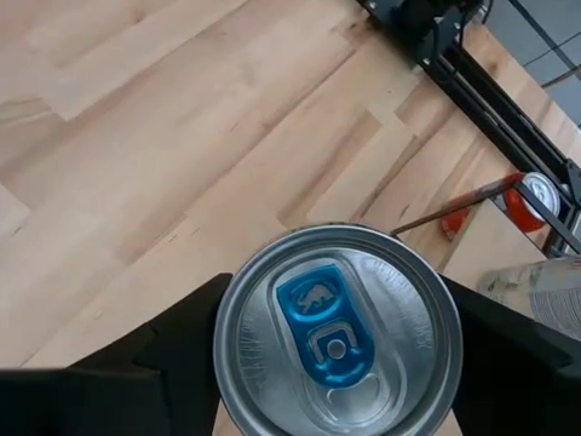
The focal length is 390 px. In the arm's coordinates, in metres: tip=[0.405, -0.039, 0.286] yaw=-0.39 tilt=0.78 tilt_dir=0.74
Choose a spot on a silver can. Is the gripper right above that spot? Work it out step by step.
Silver can: pixel (339, 331)
Where the gripper would land: (332, 286)
Offset right in the image ≈ -0.013 m
Offset up in the image ≈ -0.014 m
Image right, in the arm's axes = (cos(yaw), sin(yaw)) = (cos(-0.39), sin(-0.39)) = (0.925, -0.380)
Image up, in the arm's axes = (-sin(yaw), cos(yaw)) = (0.380, 0.925)
Move = offset right × image right + offset up × image up = -0.013 × (0.925, -0.380) + (-0.014) × (0.380, 0.925) = (-0.017, -0.008) m
New position = tip + move = (0.405, -0.039) + (-0.017, -0.008) = (0.388, -0.047) m
Length of the move = √((-0.017)² + (-0.008)²) = 0.019 m
Lined up (within 0.02 m)? 0.019 < 0.02, so yes
